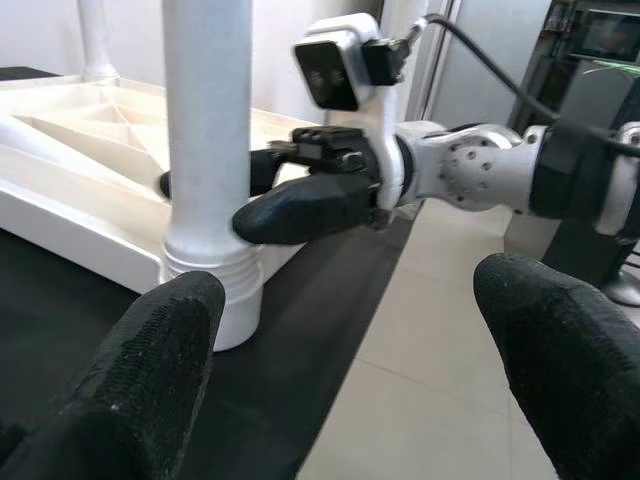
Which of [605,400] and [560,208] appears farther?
[560,208]

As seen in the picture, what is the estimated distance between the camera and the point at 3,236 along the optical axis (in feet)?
1.04

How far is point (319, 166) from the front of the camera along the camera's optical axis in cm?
26.4

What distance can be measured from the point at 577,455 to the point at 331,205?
0.17m

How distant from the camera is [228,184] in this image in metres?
0.21

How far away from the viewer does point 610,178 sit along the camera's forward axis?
242mm

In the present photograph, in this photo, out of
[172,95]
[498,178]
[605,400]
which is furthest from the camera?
[498,178]

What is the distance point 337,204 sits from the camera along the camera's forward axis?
8.60 inches

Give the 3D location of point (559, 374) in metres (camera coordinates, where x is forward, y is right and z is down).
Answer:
(0.069, 0.040, 0.023)

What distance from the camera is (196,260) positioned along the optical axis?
22.3cm

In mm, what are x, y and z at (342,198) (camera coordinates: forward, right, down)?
(219, 10, -22)

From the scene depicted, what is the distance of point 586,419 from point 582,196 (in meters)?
0.23

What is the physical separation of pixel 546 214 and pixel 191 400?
0.26 m

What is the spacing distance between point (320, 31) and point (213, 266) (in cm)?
14.9

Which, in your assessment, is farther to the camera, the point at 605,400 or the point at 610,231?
the point at 610,231

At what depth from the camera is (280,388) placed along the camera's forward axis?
0.792 feet

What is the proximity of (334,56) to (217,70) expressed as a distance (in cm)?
7.2

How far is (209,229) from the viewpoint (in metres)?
0.22

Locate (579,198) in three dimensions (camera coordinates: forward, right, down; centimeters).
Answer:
(25.1, 15.8, -2.5)

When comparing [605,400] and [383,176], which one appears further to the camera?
[383,176]

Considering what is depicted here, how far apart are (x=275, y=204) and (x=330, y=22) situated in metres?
0.12

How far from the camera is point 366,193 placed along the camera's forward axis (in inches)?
9.15

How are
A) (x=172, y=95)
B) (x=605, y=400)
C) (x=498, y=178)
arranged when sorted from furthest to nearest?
(x=498, y=178) → (x=172, y=95) → (x=605, y=400)
